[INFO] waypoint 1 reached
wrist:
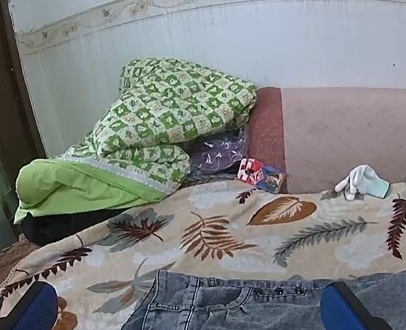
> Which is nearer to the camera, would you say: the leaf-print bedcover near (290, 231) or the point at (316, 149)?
Should be the leaf-print bedcover near (290, 231).
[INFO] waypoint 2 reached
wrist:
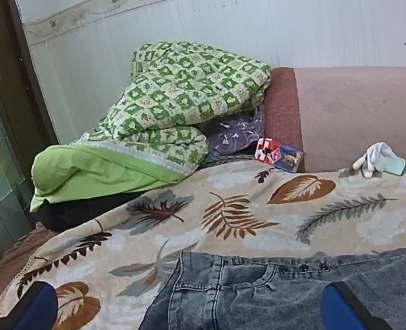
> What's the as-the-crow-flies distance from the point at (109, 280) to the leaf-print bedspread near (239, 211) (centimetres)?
Somewhere around 29.2 cm.
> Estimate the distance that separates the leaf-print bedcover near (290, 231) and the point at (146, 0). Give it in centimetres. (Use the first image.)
Straight line: 87.5 cm.
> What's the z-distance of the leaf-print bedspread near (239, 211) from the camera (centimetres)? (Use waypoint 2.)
I'd estimate 63.0 cm.
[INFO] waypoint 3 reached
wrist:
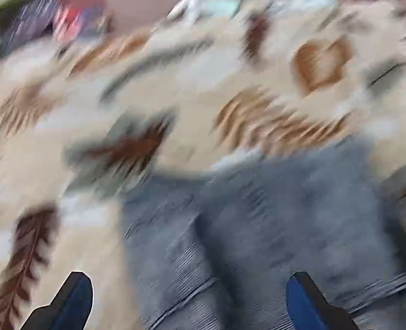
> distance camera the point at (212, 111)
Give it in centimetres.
Maybe 38.1 cm.
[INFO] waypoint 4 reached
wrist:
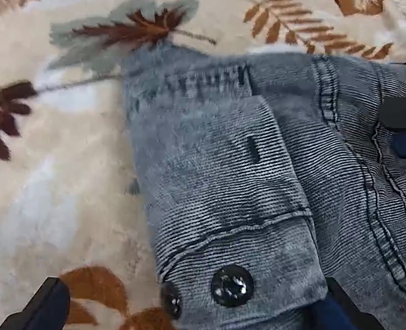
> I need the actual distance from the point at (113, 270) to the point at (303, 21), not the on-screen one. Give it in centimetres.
29.7 cm or so.
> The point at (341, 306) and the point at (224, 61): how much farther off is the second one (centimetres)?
I'd say 7.4 cm.
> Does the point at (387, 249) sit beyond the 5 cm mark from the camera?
Yes.
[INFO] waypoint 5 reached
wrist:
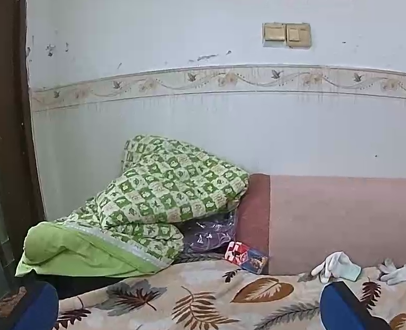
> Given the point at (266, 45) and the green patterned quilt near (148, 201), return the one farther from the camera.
the point at (266, 45)
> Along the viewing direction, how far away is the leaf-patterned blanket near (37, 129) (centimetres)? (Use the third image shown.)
Estimated at 39.2 cm.
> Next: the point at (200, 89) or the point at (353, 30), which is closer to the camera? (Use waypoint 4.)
That would be the point at (200, 89).
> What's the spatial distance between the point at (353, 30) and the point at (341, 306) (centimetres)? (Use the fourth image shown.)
Just about 31.9 cm.
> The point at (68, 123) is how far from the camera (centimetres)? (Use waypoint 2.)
Close to 126.4 cm.
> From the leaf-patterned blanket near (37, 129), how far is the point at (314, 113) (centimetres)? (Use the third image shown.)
Just about 37.1 cm.
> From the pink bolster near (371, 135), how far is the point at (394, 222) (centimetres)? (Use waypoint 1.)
24.5 cm
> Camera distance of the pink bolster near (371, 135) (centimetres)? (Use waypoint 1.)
It's 71.7 cm away.
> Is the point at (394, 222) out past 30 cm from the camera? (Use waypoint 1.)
Yes.
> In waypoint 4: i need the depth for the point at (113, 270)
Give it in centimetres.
The camera is 14.6 cm from the point at (113, 270).
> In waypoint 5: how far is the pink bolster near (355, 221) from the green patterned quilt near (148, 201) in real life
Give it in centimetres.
I get 59.5 cm.
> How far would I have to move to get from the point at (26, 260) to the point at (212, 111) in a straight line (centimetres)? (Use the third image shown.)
Around 27.1 cm, point to point.
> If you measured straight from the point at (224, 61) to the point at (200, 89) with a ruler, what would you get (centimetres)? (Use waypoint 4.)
My estimate is 2.4 cm.
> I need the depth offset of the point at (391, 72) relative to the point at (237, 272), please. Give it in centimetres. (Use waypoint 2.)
Around 33.0 cm deeper.
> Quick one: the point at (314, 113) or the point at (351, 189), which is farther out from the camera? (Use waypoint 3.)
The point at (314, 113), I'd say.
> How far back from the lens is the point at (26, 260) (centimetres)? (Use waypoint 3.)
Depth: 25.6 cm.
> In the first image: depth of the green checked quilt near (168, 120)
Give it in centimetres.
The depth is 76.8 cm.
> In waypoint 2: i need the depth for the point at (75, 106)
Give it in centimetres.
Roughly 122.2 cm from the viewpoint.
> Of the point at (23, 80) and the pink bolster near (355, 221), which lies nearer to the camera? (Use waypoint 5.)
The pink bolster near (355, 221) is closer.
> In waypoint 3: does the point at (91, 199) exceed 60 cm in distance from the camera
No.
